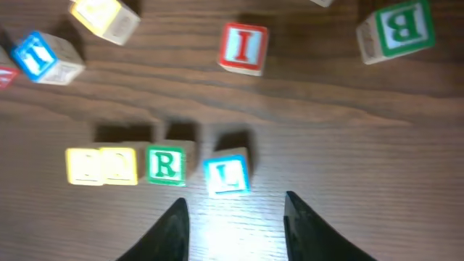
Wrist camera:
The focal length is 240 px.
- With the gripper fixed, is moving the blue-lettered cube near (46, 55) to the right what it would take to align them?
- Yes.
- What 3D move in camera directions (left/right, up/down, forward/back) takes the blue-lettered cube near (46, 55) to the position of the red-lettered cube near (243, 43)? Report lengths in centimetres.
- Right 15.5 cm, then up 0.0 cm, then back 2.4 cm.
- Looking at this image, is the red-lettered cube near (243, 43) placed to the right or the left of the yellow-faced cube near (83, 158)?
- Right.
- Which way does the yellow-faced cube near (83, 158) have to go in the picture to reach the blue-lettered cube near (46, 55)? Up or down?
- Up.
